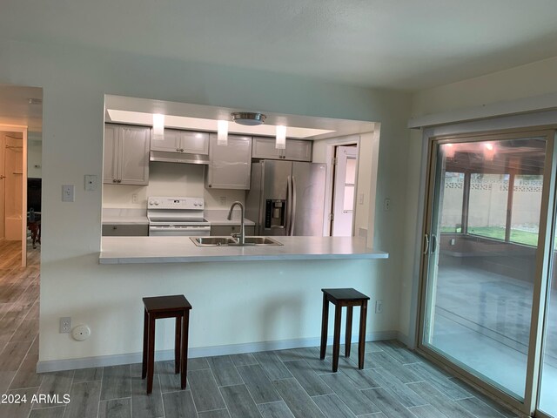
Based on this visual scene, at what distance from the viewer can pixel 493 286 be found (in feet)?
9.94

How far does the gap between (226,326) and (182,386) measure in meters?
0.67

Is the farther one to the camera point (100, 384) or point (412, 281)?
point (412, 281)

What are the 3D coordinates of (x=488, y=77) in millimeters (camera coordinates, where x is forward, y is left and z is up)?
(2951, -1478, 921)

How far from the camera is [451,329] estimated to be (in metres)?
3.43

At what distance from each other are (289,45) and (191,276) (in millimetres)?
1830

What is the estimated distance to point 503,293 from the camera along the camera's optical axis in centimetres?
296

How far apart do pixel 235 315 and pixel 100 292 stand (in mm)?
1043

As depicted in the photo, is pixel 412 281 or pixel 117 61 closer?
pixel 117 61

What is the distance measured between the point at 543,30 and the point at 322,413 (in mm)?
2435

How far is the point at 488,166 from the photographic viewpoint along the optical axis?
3.04 m

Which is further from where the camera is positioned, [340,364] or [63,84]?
[340,364]

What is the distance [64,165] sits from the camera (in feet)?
9.29

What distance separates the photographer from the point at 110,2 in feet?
6.44

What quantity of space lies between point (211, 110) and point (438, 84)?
179cm

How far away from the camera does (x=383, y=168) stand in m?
3.69

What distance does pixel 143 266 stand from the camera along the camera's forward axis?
312 centimetres

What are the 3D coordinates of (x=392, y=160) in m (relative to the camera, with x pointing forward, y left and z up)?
(3.71, -1.01, 0.43)

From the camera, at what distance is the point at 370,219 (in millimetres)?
3742

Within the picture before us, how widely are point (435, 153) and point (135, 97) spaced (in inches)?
93.7

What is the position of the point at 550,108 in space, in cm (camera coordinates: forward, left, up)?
(241, -156, 58)
